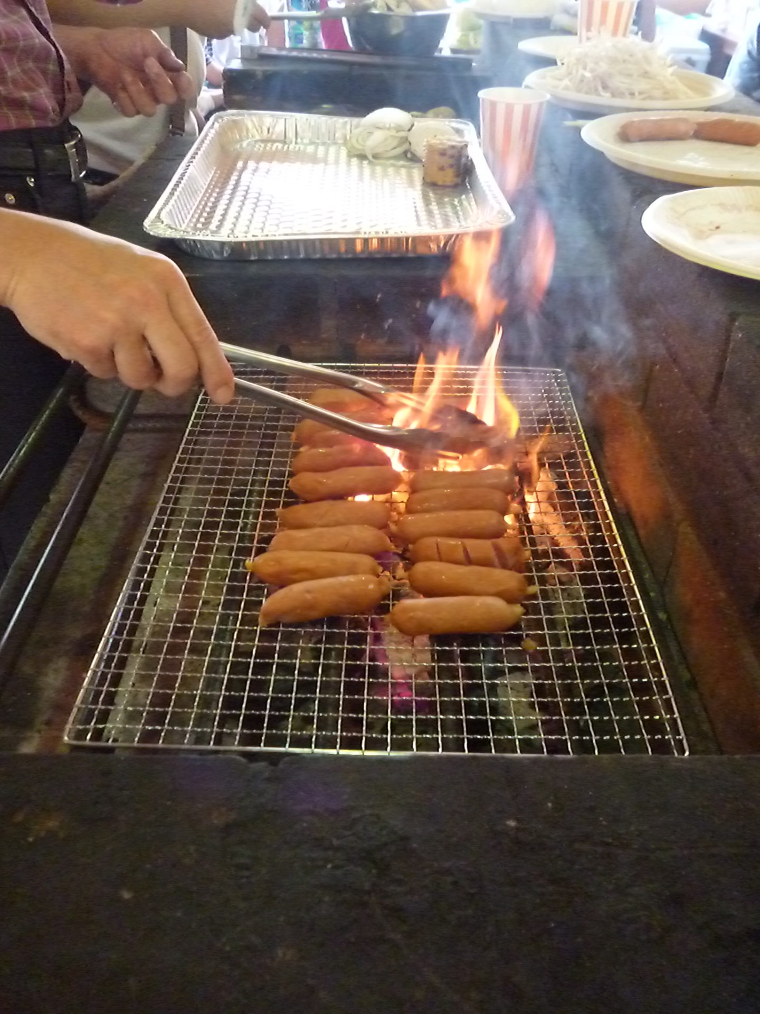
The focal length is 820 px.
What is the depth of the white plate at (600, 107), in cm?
104.6
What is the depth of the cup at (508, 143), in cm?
76.4
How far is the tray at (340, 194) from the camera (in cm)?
72.4
